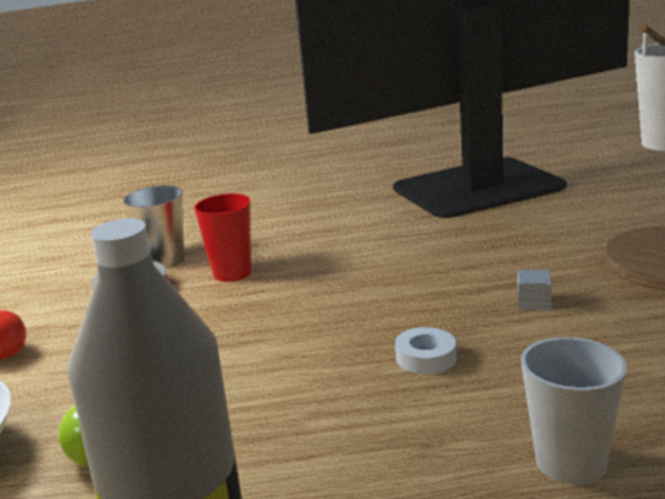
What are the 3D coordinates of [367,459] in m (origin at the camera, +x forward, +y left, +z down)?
(0.737, -0.029, 0.183)

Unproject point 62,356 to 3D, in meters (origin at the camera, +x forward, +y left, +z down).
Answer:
(0.933, 0.315, 0.126)

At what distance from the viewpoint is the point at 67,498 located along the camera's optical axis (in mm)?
709

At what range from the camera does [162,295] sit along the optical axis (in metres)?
0.44

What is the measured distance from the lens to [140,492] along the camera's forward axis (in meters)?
0.46

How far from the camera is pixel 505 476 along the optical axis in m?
0.71

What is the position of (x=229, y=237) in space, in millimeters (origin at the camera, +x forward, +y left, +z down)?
(1046, 133, -15)

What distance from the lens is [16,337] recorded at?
0.92m

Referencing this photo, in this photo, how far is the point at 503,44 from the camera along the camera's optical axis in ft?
4.06

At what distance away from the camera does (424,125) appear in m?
1.66

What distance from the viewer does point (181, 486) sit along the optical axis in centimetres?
45.9

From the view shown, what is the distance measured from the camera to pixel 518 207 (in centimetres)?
123.0
